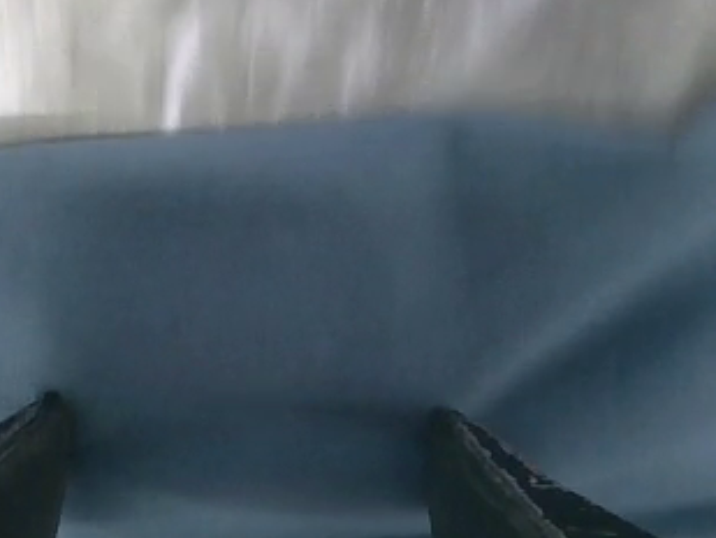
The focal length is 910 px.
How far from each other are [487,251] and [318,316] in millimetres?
28

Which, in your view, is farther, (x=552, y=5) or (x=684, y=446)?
(x=684, y=446)

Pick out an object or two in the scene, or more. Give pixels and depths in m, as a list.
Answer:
- cloth (237, 267): 0.137 m

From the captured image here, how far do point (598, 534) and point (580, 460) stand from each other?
0.218 ft

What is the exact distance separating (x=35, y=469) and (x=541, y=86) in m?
0.091

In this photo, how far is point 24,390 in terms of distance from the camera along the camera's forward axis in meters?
0.142

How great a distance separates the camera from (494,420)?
0.501ft

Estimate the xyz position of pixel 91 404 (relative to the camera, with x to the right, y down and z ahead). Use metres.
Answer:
(-0.043, 0.022, 0.144)

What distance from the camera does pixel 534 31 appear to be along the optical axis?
13.0 centimetres

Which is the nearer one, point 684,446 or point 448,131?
point 448,131

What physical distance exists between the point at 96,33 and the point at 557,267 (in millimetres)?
76

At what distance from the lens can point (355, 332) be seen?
0.472 feet

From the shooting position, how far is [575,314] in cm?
14.7

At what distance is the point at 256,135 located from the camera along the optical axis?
130 mm

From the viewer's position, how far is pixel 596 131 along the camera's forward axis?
13.6 centimetres

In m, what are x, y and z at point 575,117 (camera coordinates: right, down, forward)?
(0.031, -0.022, 0.135)

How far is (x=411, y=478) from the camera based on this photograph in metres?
0.156
